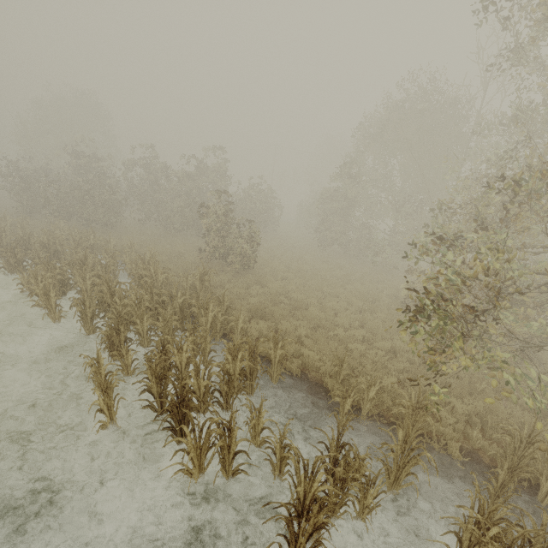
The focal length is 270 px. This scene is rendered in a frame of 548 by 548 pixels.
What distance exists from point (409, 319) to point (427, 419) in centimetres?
197

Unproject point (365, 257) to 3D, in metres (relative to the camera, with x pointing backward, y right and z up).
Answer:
(-21.84, 7.27, 1.33)

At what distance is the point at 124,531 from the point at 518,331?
11673 millimetres

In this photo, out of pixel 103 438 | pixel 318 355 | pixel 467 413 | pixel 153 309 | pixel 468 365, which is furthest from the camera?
pixel 153 309

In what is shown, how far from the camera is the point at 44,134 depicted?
110 feet

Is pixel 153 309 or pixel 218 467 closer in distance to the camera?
pixel 218 467

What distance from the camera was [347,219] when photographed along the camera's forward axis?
2102cm

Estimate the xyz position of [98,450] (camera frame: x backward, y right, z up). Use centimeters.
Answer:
(-581, -371, -375)

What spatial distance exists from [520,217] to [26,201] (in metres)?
31.0

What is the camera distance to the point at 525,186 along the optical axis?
530 centimetres

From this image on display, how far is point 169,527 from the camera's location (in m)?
4.64

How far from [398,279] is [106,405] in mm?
16807

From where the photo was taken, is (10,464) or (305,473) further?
(10,464)

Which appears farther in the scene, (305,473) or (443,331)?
(443,331)

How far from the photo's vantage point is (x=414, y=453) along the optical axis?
6.18m

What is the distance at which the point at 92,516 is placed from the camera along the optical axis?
15.4ft

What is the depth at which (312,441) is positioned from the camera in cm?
629

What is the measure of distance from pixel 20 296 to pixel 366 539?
48.7ft

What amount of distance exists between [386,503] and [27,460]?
715cm

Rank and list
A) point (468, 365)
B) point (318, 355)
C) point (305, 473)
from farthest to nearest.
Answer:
point (318, 355), point (468, 365), point (305, 473)

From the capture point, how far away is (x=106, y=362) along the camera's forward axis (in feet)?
27.1

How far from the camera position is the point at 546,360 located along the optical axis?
10.0m

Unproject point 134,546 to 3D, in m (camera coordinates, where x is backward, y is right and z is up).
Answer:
(-4.36, -2.23, -4.34)
